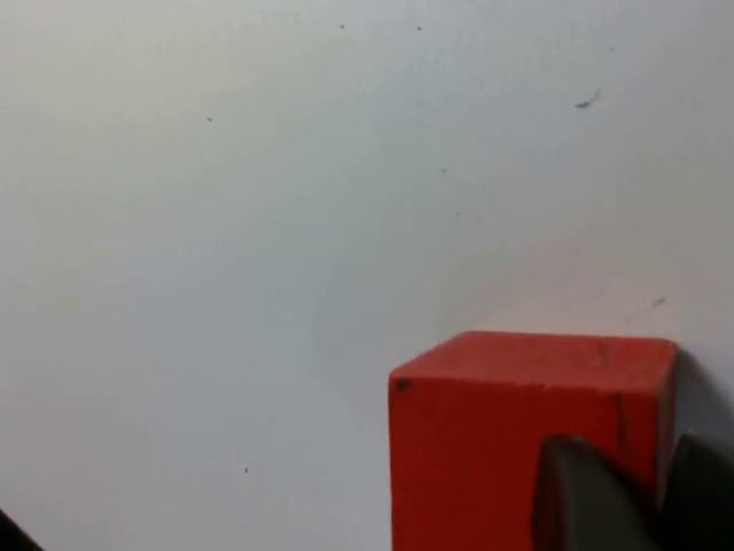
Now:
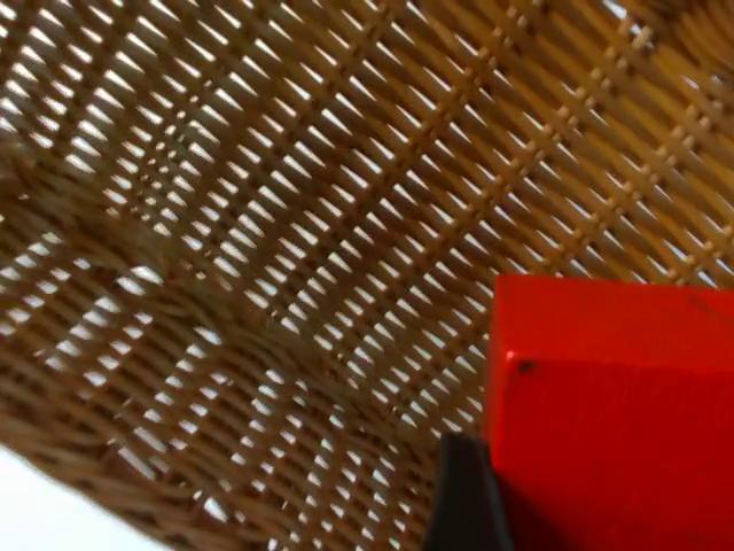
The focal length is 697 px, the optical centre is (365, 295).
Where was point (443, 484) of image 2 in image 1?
on the gripper
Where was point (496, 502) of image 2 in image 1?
on the gripper
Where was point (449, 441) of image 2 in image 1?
on the gripper
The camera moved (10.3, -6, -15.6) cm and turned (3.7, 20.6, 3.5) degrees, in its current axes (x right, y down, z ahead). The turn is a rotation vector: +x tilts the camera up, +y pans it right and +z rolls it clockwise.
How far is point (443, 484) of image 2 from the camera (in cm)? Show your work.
Same point in image 1: it moves with the camera, so can't triangulate
Depth by eye: about 9.8 cm
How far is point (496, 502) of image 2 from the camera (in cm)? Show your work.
Same point in image 1: it moves with the camera, so can't triangulate
Depth by eye: about 9.4 cm
